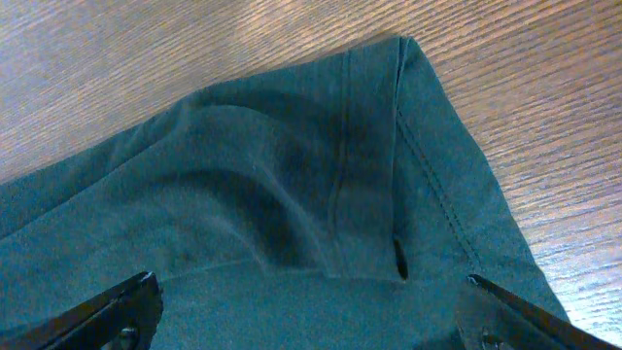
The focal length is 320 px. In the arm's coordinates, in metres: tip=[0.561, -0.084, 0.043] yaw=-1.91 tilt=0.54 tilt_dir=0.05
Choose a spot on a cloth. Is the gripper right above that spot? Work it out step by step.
Cloth: pixel (298, 194)
Spot straight below the gripper: (331, 260)
Error right in the image ≈ -0.014 m
Error up in the image ≈ 0.029 m
Image right, in the arm's axes = (cos(yaw), sin(yaw)) = (cos(-1.91), sin(-1.91)) = (-0.333, -0.943)
Image up, in the arm's axes = (-sin(yaw), cos(yaw)) = (0.943, -0.333)
Move = error right × image right + error up × image up = -0.014 × (-0.333, -0.943) + 0.029 × (0.943, -0.333) = (0.032, 0.004) m
Target = tip + move = (0.561, -0.084) + (0.032, 0.004) = (0.593, -0.080) m
Distance to move = √(0.032² + 0.004²) = 0.032 m
Lined up (within 0.02 m)? 0.032 ≥ 0.02, so no
